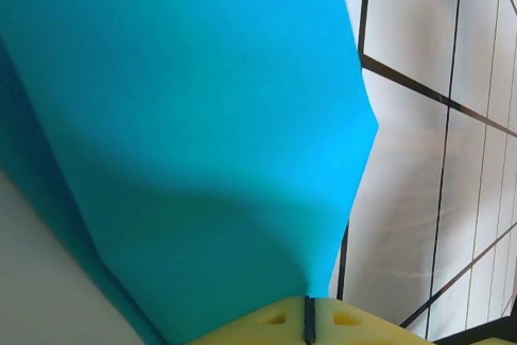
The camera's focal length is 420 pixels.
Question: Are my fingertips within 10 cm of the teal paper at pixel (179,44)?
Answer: Yes

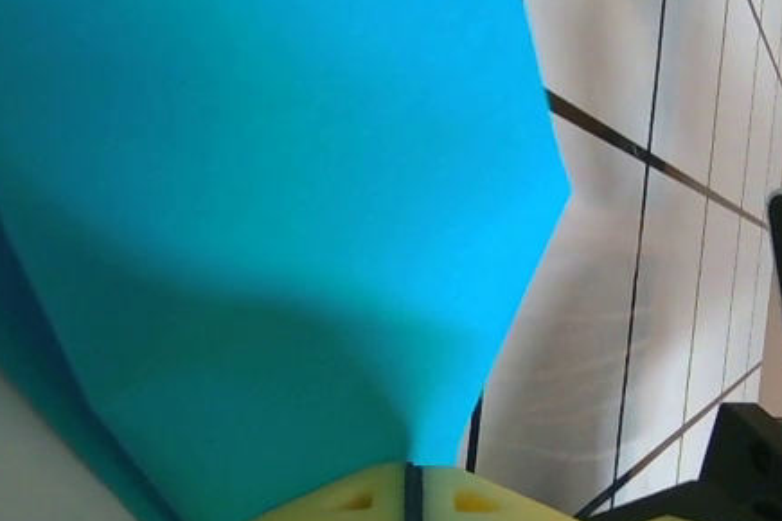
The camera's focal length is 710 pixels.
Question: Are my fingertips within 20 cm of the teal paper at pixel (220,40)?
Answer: Yes

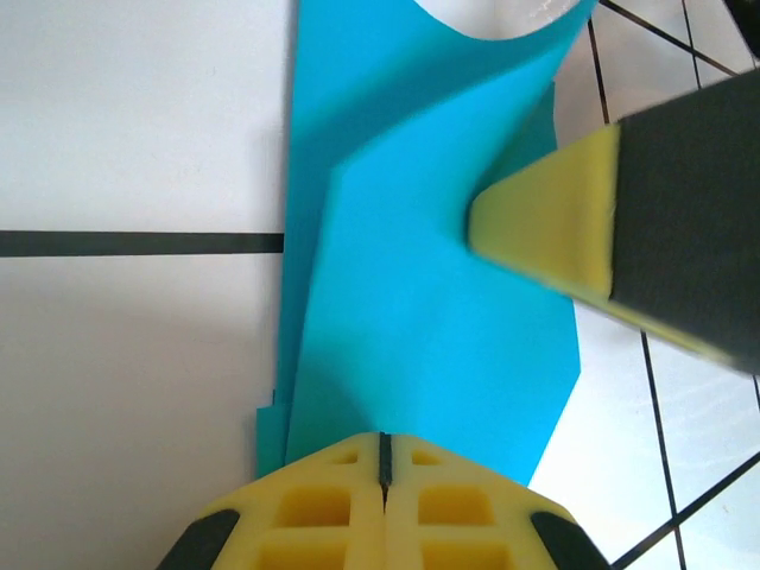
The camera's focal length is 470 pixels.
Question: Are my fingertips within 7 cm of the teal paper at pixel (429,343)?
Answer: Yes

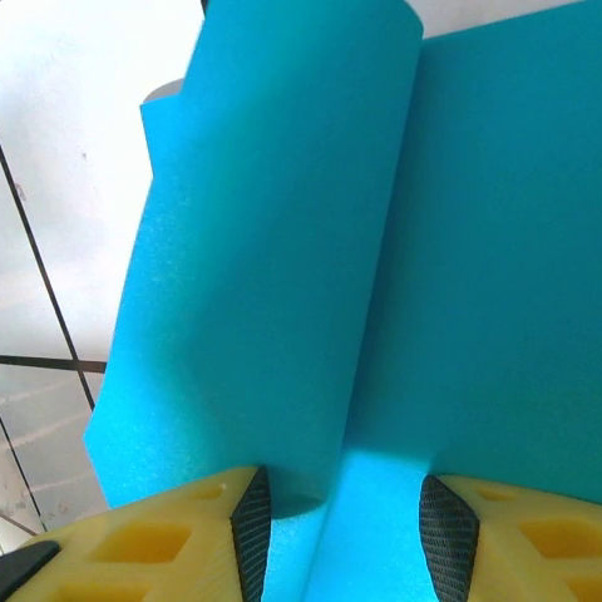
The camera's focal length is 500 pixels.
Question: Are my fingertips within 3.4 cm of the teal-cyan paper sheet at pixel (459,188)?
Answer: No

